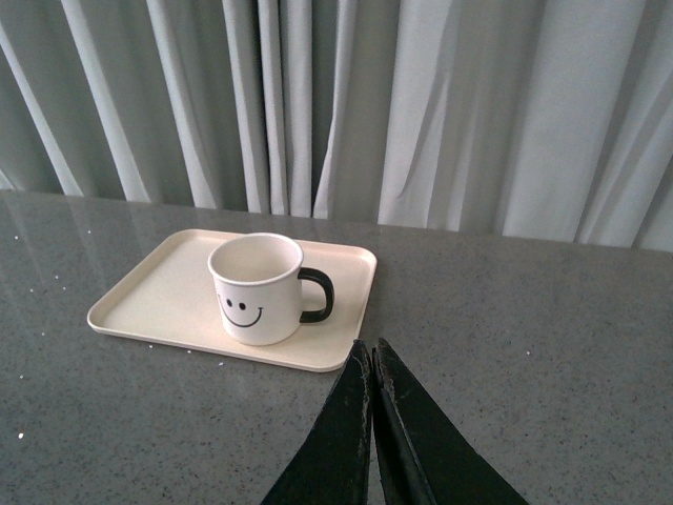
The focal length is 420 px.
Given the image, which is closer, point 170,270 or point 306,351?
point 306,351

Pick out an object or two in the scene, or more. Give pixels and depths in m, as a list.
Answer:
- mug (258, 287): 0.378 m
- plate (159, 296): 0.508 m

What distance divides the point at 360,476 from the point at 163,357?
41.0cm

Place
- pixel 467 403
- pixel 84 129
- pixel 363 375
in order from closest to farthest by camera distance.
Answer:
1. pixel 363 375
2. pixel 467 403
3. pixel 84 129

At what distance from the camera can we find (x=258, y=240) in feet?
1.472

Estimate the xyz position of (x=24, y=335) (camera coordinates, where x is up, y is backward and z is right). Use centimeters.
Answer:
(-8.4, -45.1, -34.0)

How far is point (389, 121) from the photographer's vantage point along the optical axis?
567 millimetres

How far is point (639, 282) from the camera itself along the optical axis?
53.1 centimetres

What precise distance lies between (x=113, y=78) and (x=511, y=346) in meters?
0.656

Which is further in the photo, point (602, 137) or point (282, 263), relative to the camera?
point (602, 137)

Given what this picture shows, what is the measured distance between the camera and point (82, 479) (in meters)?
0.317

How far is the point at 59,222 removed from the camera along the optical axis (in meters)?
0.677

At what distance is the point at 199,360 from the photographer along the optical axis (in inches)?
16.56

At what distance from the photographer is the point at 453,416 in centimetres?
36.4

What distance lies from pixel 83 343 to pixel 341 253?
0.325m

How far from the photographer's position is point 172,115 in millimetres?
657

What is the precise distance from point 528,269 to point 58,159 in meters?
0.784

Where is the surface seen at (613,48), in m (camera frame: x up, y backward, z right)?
(0.228, -0.453, 0.302)
